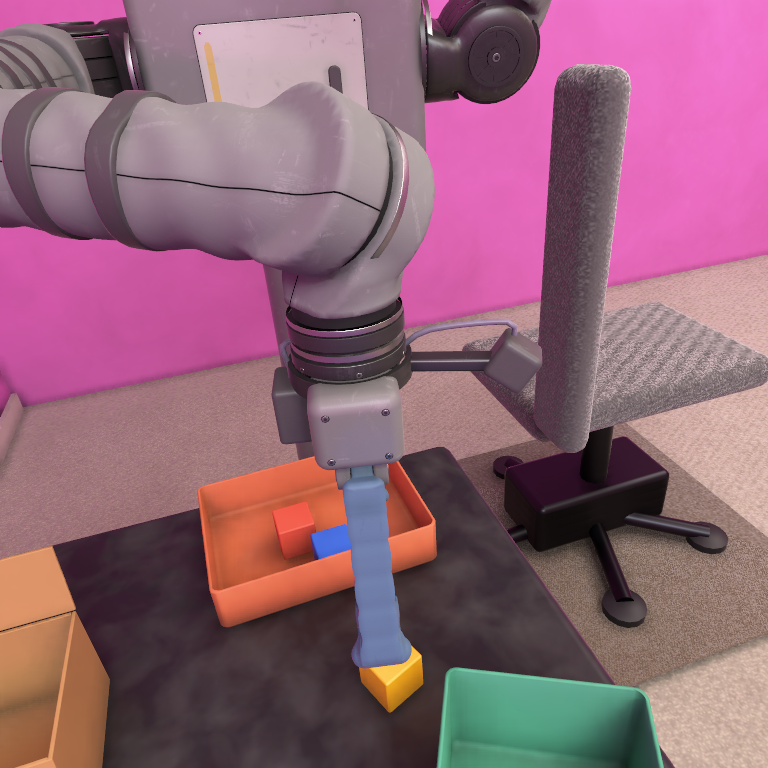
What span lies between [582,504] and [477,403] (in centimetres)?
79.2

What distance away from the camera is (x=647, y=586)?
147.4 centimetres

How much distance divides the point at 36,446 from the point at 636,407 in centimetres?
209.0

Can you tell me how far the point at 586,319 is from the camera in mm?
924

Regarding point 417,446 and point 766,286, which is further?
point 766,286

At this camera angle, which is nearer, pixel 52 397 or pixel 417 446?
pixel 417 446

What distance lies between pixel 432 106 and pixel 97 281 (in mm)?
1518

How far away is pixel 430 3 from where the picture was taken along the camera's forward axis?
2262 mm

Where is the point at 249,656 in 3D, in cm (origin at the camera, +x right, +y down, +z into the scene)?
(-11.9, 24.2, 53.0)

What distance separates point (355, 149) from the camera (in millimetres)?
244

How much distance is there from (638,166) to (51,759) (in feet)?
10.308

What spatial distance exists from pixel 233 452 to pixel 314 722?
1707 millimetres

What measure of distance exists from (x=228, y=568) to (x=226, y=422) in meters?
1.727

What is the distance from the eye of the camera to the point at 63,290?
233.7 cm

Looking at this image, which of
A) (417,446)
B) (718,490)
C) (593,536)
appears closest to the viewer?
(593,536)

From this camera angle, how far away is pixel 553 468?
1632 millimetres

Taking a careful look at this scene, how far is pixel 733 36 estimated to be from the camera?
8.865 ft

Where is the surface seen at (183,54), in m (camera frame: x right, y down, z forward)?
(-0.217, -0.356, 0.646)

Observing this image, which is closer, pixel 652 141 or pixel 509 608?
pixel 509 608

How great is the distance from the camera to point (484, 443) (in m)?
2.051

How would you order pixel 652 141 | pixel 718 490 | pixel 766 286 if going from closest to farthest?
pixel 718 490 < pixel 652 141 < pixel 766 286

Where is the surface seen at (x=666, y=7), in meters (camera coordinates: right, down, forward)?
(1.204, -1.604, 2.546)

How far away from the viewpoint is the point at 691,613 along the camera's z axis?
1400 millimetres
